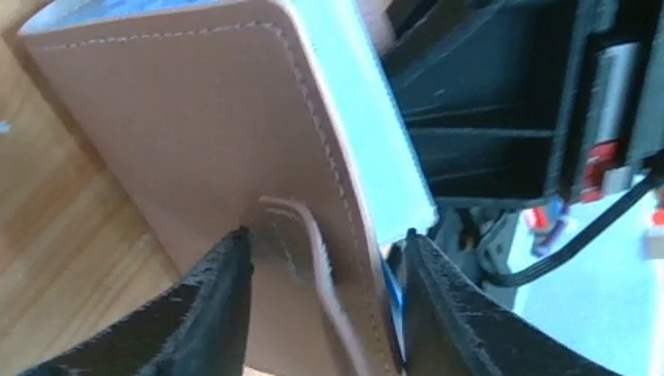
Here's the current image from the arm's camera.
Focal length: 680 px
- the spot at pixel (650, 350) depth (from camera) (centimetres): 76.4
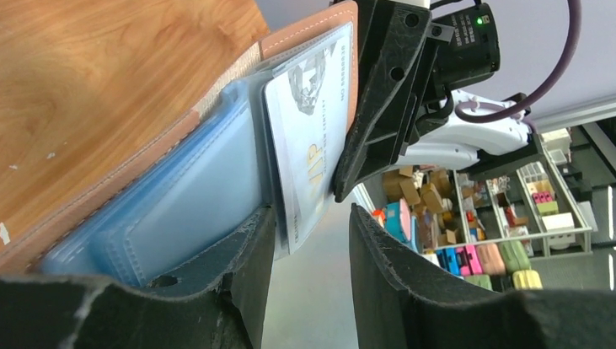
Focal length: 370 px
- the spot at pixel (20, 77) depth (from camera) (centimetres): 26.4
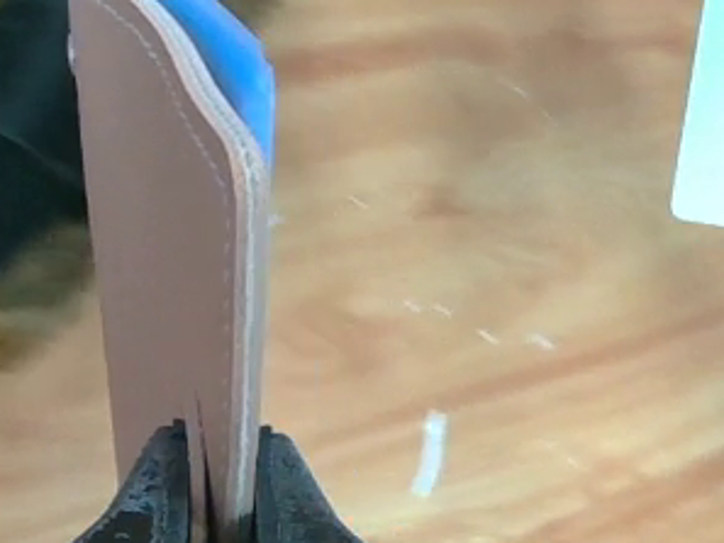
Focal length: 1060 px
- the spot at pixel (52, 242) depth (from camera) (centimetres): 33.9
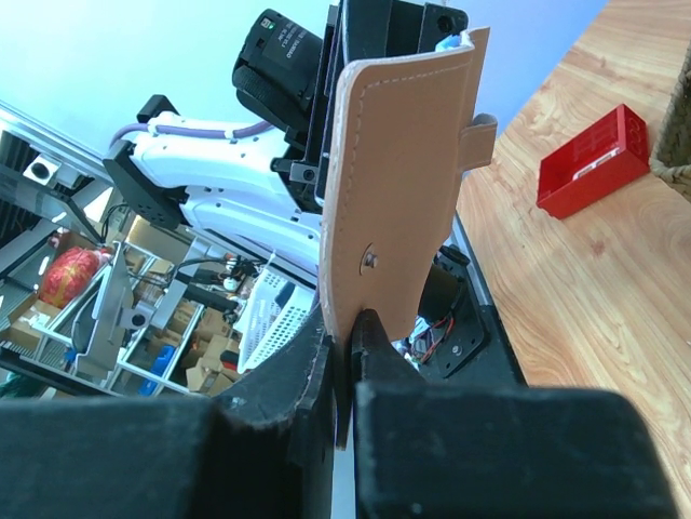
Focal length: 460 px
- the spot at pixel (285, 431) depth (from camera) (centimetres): 5.2
